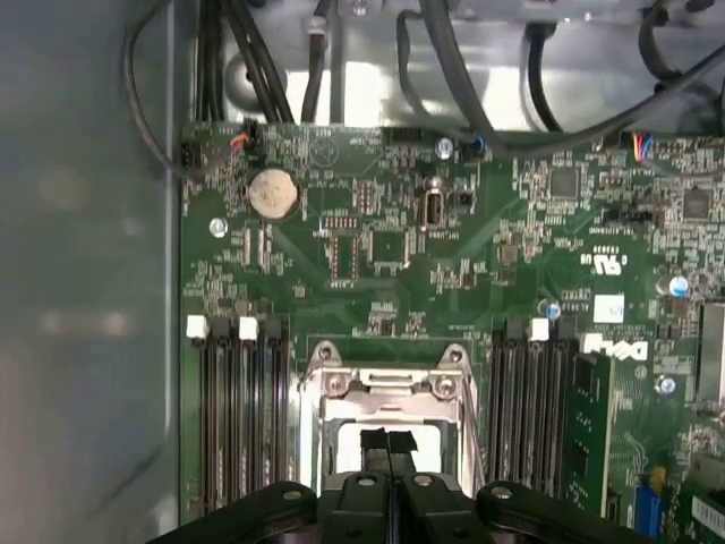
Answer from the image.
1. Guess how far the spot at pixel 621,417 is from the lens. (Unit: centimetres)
20
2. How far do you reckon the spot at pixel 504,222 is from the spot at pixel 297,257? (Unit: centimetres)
9
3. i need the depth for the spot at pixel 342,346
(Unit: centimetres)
20
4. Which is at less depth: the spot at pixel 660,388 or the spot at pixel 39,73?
spot at pixel 39,73
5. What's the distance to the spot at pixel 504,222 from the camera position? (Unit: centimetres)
19
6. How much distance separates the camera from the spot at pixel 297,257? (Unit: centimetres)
19
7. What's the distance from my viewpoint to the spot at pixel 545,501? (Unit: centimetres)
10
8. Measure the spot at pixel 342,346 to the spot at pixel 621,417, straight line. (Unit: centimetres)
13
